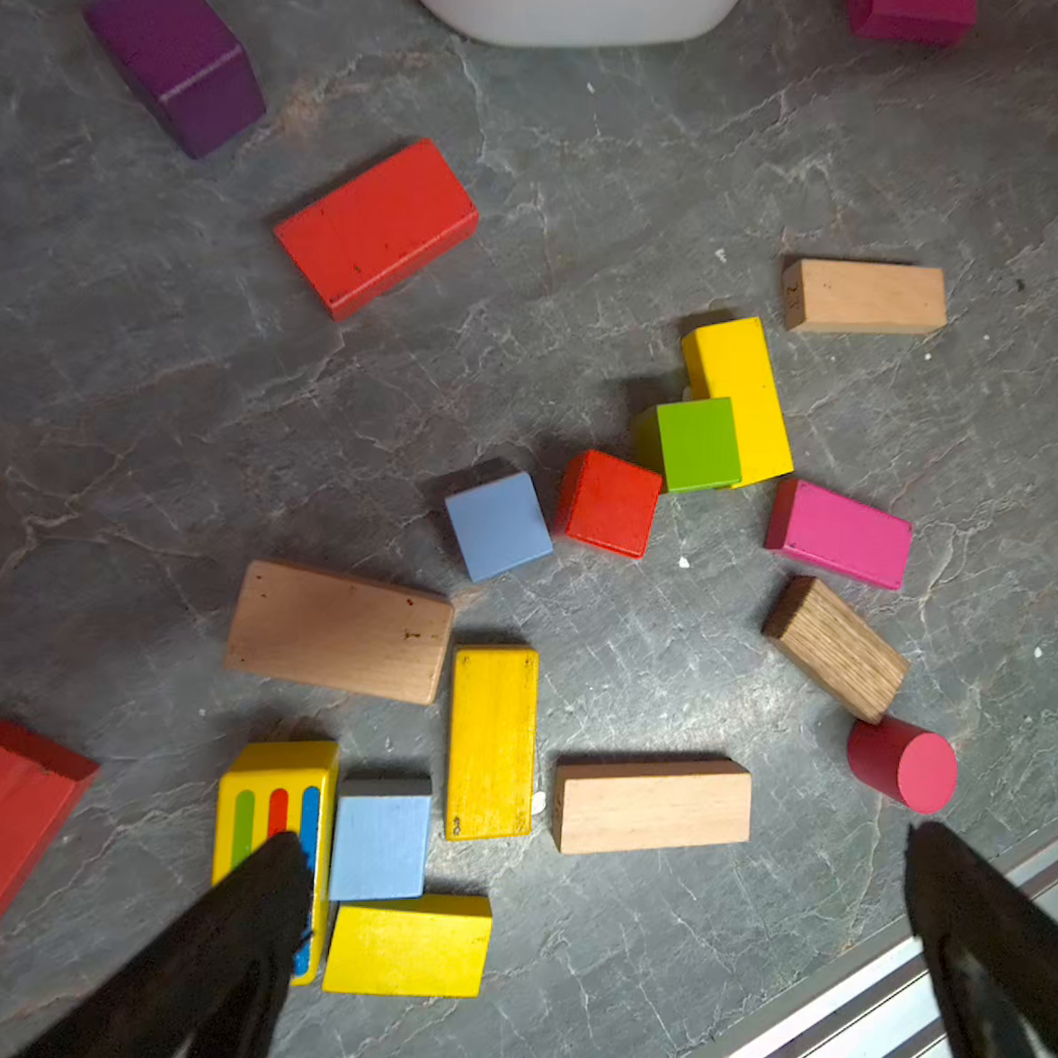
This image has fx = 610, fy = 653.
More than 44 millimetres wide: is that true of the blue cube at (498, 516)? No.
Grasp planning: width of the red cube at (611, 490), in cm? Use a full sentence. A grasp on the red cube at (611, 490) requires a jaw opening of about 3.3 centimetres.
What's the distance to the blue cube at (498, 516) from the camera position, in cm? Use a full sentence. The distance between the lens and the blue cube at (498, 516) is 21.0 centimetres.
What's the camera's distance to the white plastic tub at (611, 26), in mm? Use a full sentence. From where the picture was taken, the white plastic tub at (611, 26) is about 222 millimetres away.
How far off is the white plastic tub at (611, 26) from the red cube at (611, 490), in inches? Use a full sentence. The Euclidean distance from the red cube at (611, 490) to the white plastic tub at (611, 26) measures 6.3 inches.
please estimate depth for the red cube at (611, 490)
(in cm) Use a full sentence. The red cube at (611, 490) is at a depth of 20.7 centimetres.
